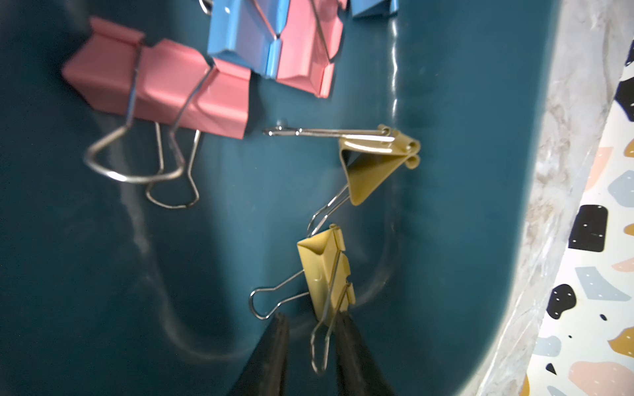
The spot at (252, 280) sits 118 millimeters from the camera.
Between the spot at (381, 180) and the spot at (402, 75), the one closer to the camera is the spot at (381, 180).
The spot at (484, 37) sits 89 millimeters from the camera.
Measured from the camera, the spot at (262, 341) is 76 millimeters away.
